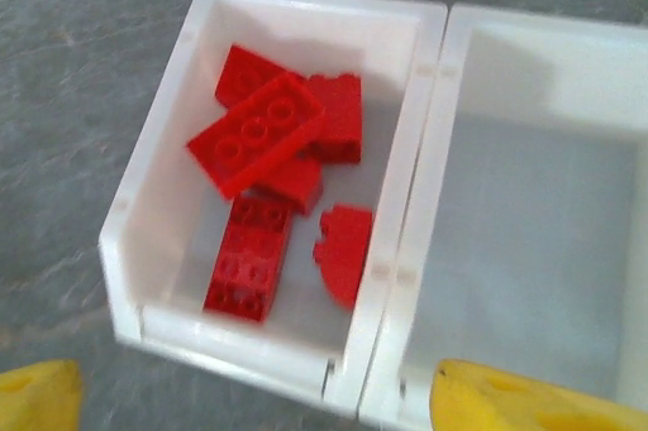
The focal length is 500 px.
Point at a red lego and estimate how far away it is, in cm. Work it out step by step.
Location: (339, 255)
Edges: (331, 293), (350, 207)
Span in pixels = √((350 - 331)² + (293 - 207)²) = 88 px
Real span ≈ 4.3 cm
Distance from the camera = focal length × real span / span in pixels = 500 × 4.3 / 88 = 24.4 cm
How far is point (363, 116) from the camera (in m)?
0.290
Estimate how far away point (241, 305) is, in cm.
24.7
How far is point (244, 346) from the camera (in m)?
0.221
